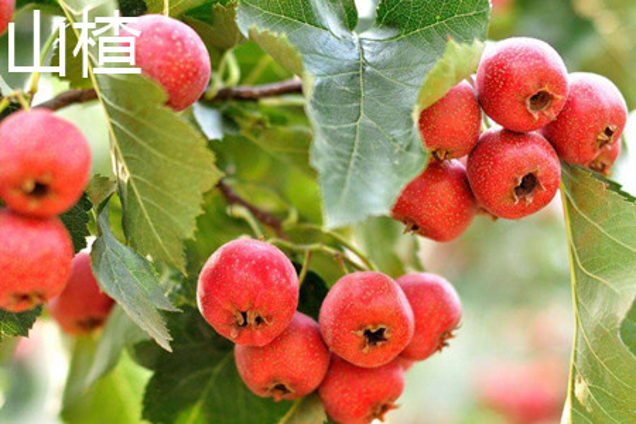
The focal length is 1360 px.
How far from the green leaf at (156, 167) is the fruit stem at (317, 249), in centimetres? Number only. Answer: 8.8
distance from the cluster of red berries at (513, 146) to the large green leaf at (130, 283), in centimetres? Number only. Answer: 8.5
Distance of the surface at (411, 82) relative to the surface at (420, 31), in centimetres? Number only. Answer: 2.0
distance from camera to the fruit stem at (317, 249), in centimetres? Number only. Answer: 34.2
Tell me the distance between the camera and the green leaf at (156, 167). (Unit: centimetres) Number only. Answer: 26.2
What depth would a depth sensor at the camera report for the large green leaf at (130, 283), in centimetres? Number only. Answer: 27.4
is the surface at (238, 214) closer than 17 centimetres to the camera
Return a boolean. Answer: False
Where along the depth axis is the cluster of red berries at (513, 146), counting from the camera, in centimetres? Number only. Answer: 28.8
